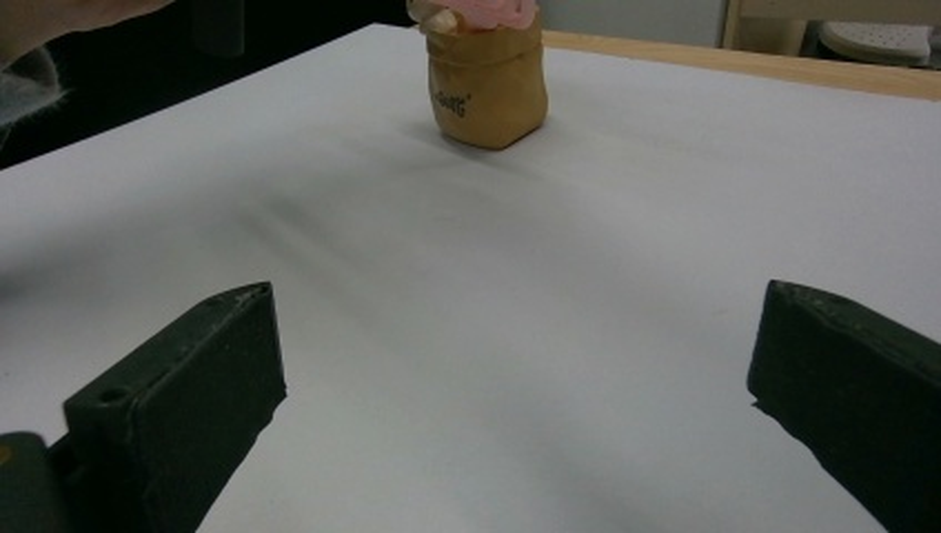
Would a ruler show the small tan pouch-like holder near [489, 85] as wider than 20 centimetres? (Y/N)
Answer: N.
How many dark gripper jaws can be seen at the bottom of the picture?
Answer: Two dark gripper jaws can be seen, one on each side.
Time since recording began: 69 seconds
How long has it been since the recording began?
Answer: It has been 69 seconds since the recording began.
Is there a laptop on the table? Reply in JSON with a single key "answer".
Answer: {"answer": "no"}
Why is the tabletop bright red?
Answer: The tabletop isn't red; it is a pale white or light grey.
